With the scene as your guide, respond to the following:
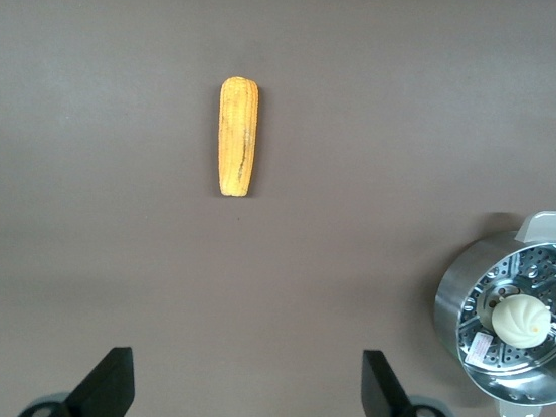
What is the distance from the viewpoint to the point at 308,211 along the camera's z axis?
1.871 feet

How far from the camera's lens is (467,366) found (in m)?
0.56

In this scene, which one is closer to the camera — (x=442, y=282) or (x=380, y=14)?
(x=380, y=14)

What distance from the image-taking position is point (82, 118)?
0.54 m

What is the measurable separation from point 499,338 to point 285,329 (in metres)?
0.34

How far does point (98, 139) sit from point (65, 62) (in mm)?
109

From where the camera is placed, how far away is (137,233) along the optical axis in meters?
0.57

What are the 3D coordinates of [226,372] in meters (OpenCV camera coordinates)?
(-0.082, 0.261, 0.610)

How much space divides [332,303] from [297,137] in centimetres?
25.7

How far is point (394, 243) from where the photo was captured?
58.1 centimetres

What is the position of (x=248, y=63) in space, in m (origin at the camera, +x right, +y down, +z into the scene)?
(-0.040, -0.198, 0.536)

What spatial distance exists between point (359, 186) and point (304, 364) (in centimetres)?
29.3

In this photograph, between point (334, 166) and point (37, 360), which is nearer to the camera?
point (334, 166)

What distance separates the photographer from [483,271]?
1.712 feet

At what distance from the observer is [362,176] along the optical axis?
1.849ft

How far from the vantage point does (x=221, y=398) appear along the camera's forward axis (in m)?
0.62

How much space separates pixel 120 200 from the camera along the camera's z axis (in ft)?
1.84

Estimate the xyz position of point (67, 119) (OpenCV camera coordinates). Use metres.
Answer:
(-0.294, -0.125, 0.542)

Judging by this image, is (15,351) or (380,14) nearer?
(380,14)

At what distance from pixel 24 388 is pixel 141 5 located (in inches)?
23.89

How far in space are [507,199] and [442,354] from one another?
0.26m
